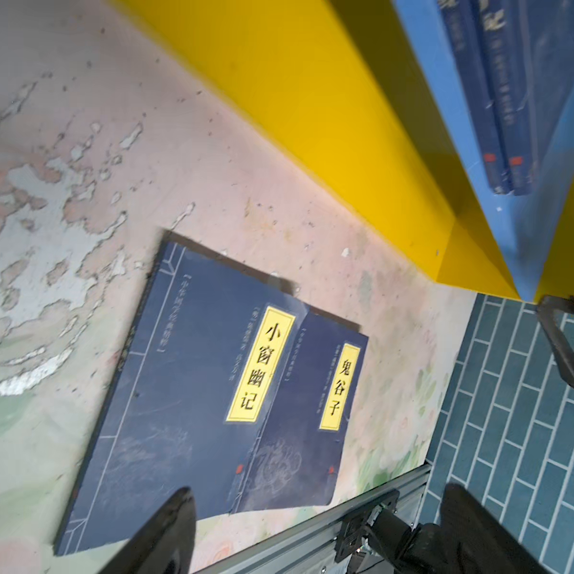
the book seen at (226, 409) along-axis offset from the jaw tips:
13.0 centimeters
fingertip plane to the yellow label seen at (277, 324):
17.3 centimeters
end effector lateral offset to the book seen at (226, 409):
left: 6.7 centimeters
the yellow label seen at (277, 324) left-right offset from the jaws:
left: 3.0 centimeters
